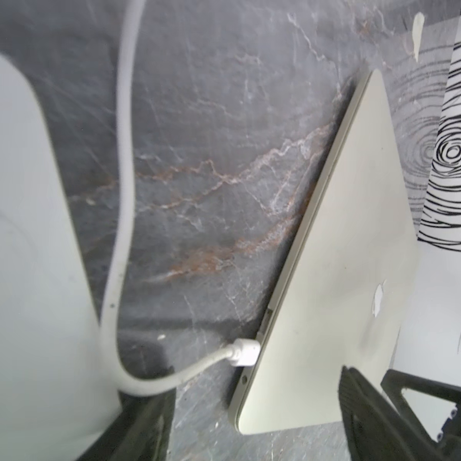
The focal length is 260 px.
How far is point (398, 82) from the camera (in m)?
0.230
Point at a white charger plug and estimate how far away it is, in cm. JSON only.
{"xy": [244, 351], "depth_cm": 11.5}
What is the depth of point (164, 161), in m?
0.084
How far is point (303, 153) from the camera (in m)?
0.141
